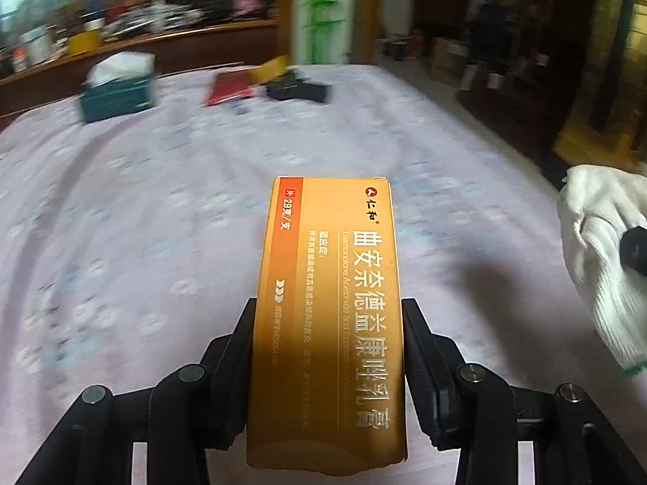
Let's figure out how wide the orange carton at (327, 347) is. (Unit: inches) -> My estimate is 1.8 in.
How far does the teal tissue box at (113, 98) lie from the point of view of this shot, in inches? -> Roughly 18.3 in.
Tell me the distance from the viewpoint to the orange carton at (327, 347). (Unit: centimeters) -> Close to 9.4 cm.
